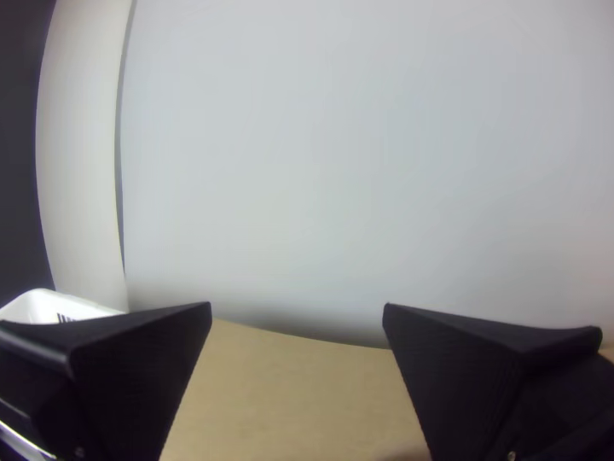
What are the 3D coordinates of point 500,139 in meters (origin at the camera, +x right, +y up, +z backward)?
(0.401, 0.189, -0.492)

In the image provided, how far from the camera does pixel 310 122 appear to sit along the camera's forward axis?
0.57 m

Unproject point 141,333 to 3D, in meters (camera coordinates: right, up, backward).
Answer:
(-0.040, -0.025, -0.061)

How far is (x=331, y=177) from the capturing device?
59.1cm

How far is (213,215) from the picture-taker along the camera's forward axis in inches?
26.51

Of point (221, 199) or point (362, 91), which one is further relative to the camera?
point (221, 199)

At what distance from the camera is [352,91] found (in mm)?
536

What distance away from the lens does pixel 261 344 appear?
0.44 meters

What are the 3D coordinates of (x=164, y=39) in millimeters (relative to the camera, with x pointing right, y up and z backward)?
(-364, 499, -579)

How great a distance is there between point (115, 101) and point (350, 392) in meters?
0.90

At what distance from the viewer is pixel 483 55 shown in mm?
453

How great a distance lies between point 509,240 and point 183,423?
68.3cm

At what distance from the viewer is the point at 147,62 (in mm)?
605

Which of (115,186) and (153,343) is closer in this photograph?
(153,343)

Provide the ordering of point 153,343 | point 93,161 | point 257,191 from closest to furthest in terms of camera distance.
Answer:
point 153,343 < point 257,191 < point 93,161

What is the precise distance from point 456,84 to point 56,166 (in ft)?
4.10

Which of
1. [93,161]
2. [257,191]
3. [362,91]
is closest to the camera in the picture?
[362,91]

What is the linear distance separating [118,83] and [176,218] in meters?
0.45

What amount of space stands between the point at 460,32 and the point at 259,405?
2.470 ft

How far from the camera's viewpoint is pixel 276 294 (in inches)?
27.15

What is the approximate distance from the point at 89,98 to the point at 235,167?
597 millimetres

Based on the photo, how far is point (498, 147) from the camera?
1.633 ft
